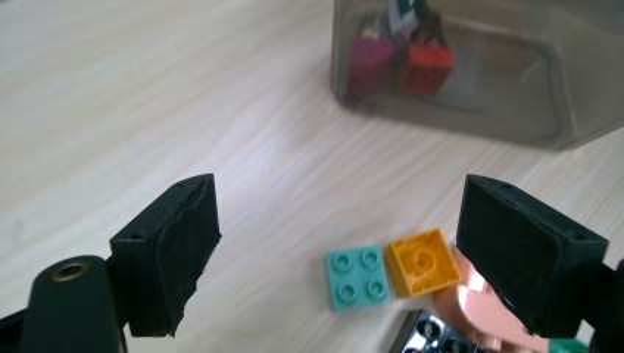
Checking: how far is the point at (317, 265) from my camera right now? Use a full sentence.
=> Measured from the camera, the point at (317, 265) is 19.8 centimetres away.
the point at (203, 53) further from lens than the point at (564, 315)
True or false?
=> true
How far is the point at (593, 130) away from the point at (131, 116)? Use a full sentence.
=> The point at (593, 130) and the point at (131, 116) are 33.1 centimetres apart.
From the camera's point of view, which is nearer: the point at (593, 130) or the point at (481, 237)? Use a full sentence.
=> Of the point at (593, 130) and the point at (481, 237), the one in front from the camera's view is the point at (481, 237).
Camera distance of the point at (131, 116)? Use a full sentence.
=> The depth of the point at (131, 116) is 23.6 centimetres.
